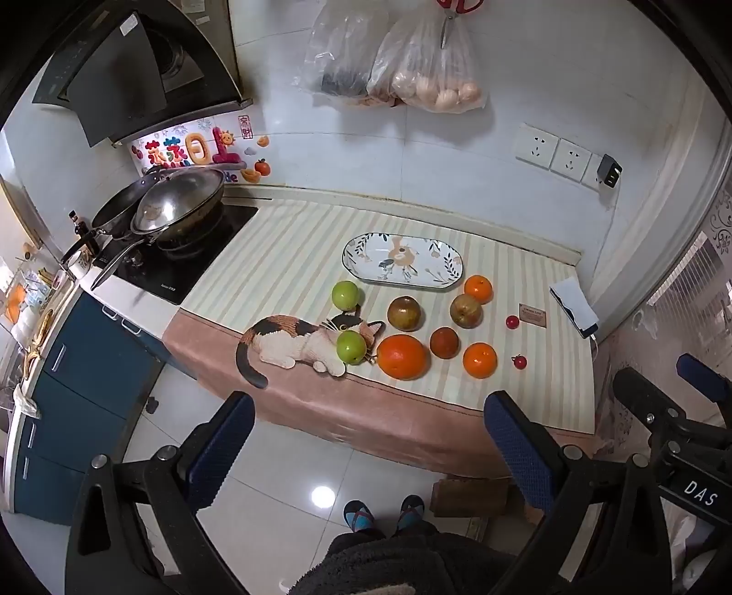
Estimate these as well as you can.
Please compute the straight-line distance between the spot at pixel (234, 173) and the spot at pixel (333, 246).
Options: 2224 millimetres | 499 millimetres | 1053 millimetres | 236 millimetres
499 millimetres
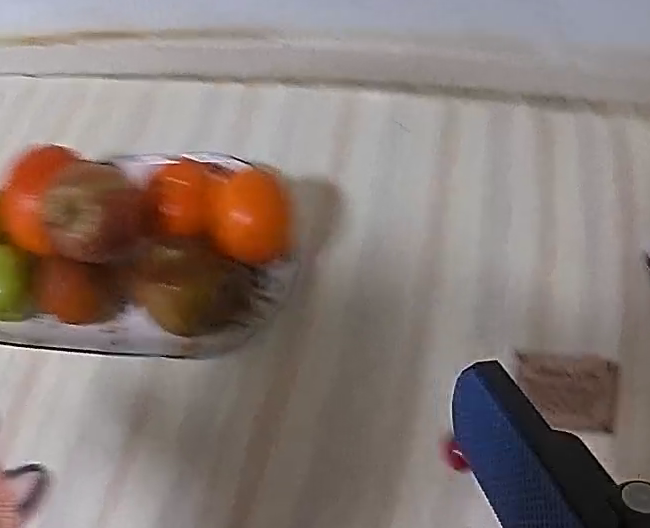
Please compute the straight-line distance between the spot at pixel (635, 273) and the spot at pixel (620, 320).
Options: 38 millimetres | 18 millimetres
38 millimetres
